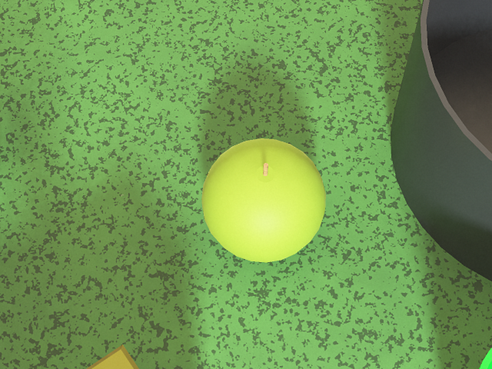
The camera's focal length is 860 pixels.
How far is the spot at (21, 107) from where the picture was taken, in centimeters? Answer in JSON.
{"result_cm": 55.0}
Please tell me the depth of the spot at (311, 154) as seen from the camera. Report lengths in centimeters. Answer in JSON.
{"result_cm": 53.7}
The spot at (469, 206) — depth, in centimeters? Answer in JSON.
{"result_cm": 45.1}
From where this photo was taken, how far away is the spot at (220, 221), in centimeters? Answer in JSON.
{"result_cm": 46.4}
